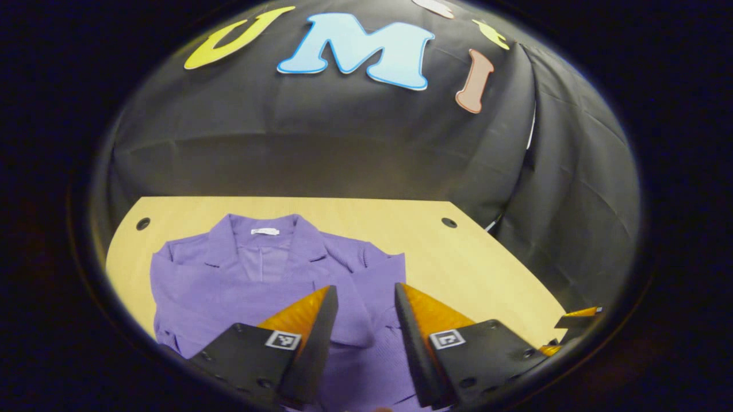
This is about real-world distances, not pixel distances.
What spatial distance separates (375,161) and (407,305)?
0.473 meters

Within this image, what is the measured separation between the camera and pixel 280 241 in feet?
1.131

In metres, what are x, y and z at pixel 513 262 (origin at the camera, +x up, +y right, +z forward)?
(-0.208, 0.483, 0.433)

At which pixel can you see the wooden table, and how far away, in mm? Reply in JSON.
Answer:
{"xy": [459, 258], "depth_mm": 412}

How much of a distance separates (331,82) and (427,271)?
1.836ft

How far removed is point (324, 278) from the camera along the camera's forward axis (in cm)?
27.8

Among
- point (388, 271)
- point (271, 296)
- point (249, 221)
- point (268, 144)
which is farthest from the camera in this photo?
point (268, 144)

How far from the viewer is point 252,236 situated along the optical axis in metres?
0.325

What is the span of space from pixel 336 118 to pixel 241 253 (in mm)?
415

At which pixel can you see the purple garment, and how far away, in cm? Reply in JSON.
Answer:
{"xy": [251, 281], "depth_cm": 22.6}

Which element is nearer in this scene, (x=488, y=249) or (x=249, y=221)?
(x=249, y=221)

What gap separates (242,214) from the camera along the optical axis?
385mm

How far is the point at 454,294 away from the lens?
0.300m

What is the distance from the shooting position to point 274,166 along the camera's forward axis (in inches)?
17.67

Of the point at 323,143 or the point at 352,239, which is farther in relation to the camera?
the point at 323,143

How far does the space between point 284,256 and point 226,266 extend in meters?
0.118

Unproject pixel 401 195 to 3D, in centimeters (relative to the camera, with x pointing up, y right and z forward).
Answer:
(4.1, 12.0, 62.1)

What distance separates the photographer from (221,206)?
387mm

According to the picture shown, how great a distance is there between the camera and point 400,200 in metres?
0.639
